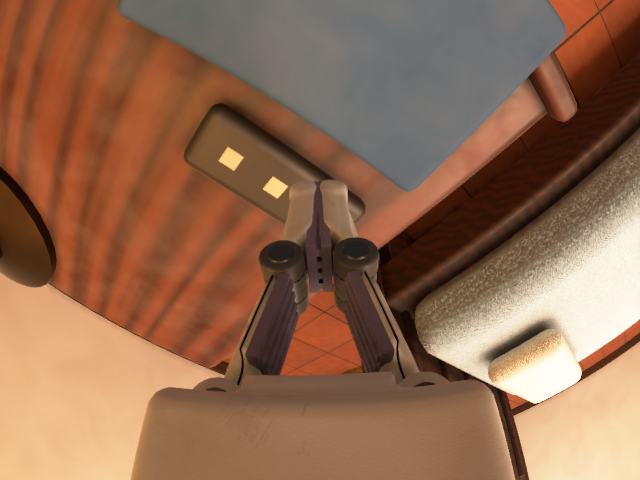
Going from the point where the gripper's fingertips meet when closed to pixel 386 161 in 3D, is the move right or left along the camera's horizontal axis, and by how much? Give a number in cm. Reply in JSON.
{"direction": "right", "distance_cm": 4.0}

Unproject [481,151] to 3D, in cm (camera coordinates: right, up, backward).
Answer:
(11.8, 6.5, -20.6)

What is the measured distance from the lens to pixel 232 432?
4.7 centimetres

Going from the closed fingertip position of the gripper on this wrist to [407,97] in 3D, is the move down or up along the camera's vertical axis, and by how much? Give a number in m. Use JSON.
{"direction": "up", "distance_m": 0.070}

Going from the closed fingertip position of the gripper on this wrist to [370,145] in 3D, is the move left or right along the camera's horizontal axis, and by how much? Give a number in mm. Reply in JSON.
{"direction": "right", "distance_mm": 29}

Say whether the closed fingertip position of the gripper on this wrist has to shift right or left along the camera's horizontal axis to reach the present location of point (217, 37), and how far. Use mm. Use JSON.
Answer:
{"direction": "left", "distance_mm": 53}

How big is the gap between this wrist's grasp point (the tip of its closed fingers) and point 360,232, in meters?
0.124

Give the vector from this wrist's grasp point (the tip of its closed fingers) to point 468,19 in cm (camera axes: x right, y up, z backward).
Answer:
(7.8, 10.7, 1.0)

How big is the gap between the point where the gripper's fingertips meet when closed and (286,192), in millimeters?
81

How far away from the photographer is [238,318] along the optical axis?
33.2 cm

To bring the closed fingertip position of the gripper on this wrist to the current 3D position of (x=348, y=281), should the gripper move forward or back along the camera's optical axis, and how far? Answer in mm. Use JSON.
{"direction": "back", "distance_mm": 41}

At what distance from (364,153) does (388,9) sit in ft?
0.276

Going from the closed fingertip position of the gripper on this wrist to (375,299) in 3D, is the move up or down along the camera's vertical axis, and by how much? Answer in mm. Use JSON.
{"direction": "down", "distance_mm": 25}

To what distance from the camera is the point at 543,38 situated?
0.126 metres

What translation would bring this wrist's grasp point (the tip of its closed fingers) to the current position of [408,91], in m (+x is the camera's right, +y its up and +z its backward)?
(0.048, 0.072, -0.020)

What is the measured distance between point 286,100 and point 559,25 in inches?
6.74

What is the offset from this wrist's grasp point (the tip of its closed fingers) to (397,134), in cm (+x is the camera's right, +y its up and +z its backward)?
(4.5, 5.2, -3.7)

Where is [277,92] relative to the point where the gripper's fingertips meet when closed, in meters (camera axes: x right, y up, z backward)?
(-0.023, 0.071, -0.021)

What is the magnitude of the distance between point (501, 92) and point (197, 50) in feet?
0.564

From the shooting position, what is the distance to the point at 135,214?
0.791ft
